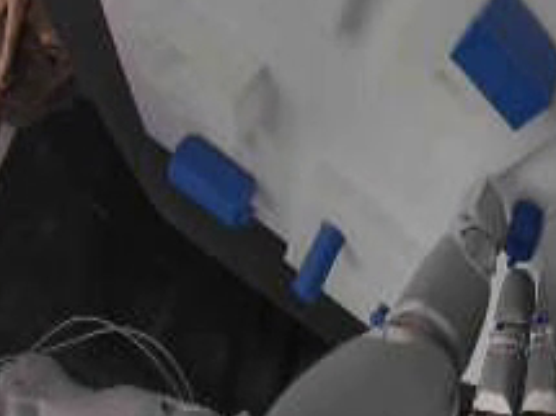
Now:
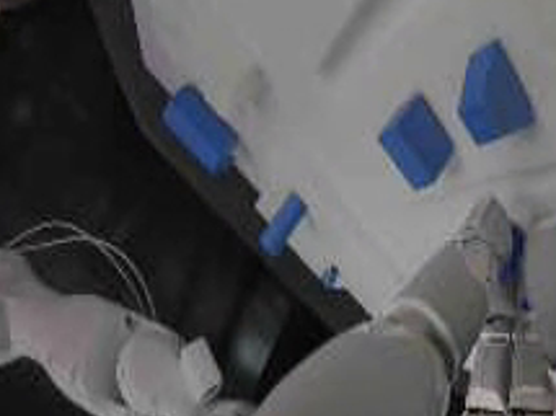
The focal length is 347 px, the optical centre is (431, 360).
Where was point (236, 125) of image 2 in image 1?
[251, 166]
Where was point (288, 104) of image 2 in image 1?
[305, 107]
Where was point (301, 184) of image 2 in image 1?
[333, 209]
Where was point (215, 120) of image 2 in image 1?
[227, 165]
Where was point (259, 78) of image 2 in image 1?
[266, 83]
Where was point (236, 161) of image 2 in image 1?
[257, 212]
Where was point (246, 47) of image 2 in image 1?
[246, 48]
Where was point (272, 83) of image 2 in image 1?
[283, 86]
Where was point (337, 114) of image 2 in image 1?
[371, 91]
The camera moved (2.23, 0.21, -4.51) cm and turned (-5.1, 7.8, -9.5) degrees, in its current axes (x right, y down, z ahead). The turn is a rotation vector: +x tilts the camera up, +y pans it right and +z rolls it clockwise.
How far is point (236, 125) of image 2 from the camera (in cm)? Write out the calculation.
Same point in image 1: (251, 166)
Lens distortion: too large to triangulate
Estimated depth: about 21.6 cm
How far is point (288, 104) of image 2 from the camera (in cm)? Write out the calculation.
Same point in image 1: (305, 107)
Lens distortion: too large to triangulate
Estimated depth: about 16.0 cm
